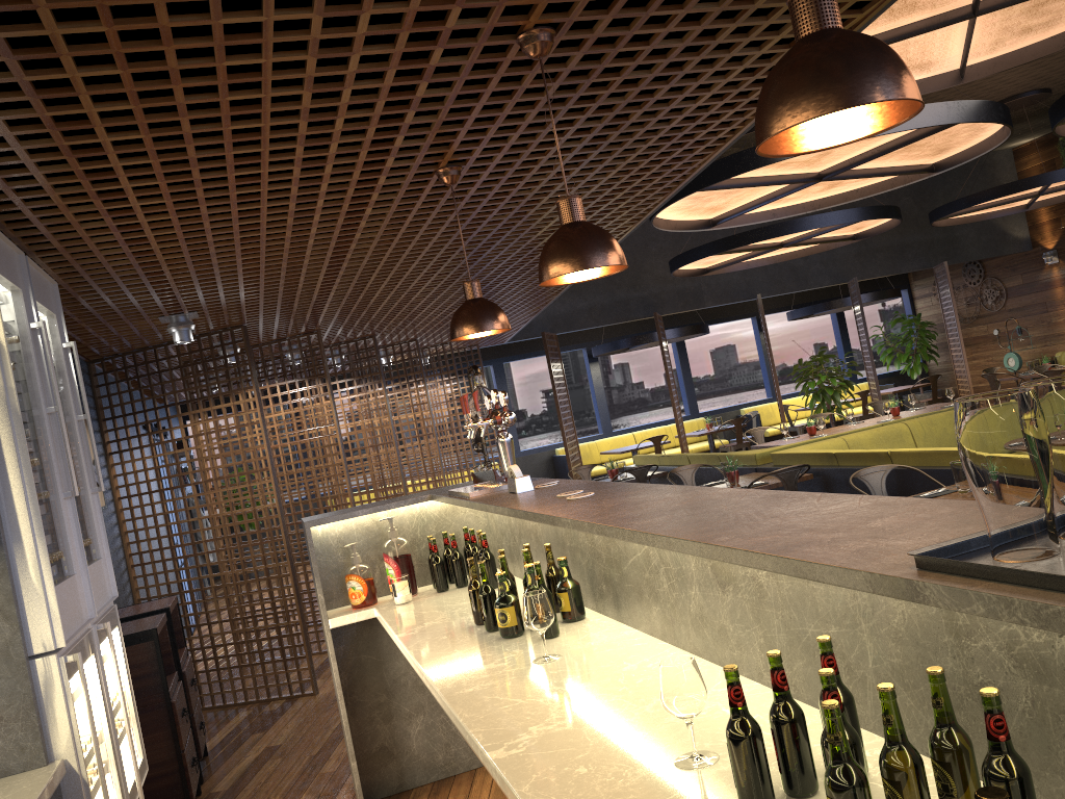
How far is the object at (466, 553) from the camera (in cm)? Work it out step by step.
Edges: (466, 527), (469, 574)
Physical size ≈ 23.5 cm
Size in pixels = √((469 - 466)² + (574 - 527)²) = 47 px
Focal length ≈ 920 px
Depth = focal length · physical size / size in pixels = 920 · 23.5 / 47 = 460.0 cm
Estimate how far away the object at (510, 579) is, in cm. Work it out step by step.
Edges: (499, 550), (518, 602)
Physical size ≈ 21.5 cm
Size in pixels = √((518 - 499)² + (602 - 550)²) = 55 px
Depth = focal length · physical size / size in pixels = 920 · 21.5 / 55 = 359.6 cm
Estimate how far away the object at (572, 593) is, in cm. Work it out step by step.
Edges: (561, 556), (575, 621)
Physical size ≈ 23.6 cm
Size in pixels = √((575 - 561)² + (621 - 556)²) = 66 px
Depth = focal length · physical size / size in pixels = 920 · 23.6 / 66 = 329.0 cm
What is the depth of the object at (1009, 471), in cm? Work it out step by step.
Edges: (1010, 389), (1009, 564)
Physical size ≈ 22.0 cm
Size in pixels = √((1010 - 1009)² + (564 - 389)²) = 175 px
Depth = focal length · physical size / size in pixels = 920 · 22.0 / 175 = 115.7 cm
